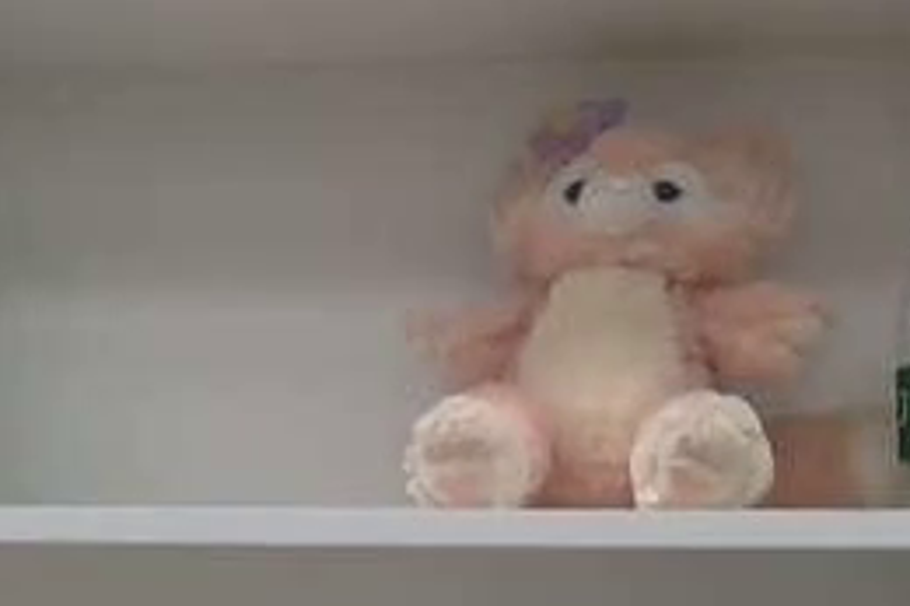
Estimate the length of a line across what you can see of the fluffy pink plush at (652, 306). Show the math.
True size ≈ 20.2 cm
Endpoints: (484, 306), (820, 306)
Apparent size = 820 − 484 = 336 px
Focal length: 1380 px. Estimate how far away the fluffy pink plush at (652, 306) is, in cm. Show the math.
Distance from the camera = focal length × true size / apparent size = 1380 × 20.2 / 336 = 83.0 cm
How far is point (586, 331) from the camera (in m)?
0.809
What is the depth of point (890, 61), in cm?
93.5
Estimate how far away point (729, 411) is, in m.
0.701
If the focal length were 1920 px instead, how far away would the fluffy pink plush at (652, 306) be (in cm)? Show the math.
Distance from the camera = focal length × true size / apparent size = 1920 × 20.2 / 336 = 115.4 cm
